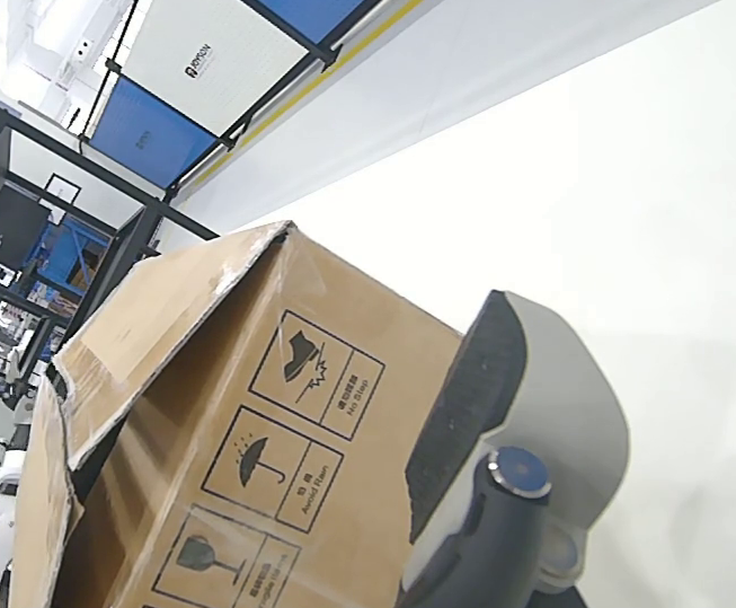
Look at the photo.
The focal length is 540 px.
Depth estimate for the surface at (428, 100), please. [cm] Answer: Approx. 201.8 centimeters
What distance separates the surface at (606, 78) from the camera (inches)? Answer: Approx. 14.0 inches
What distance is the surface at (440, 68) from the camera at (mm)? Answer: Approx. 2059 millimeters
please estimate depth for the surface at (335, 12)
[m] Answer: Approx. 2.882 meters
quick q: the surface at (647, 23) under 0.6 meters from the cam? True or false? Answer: False
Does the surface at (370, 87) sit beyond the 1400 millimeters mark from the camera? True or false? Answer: True
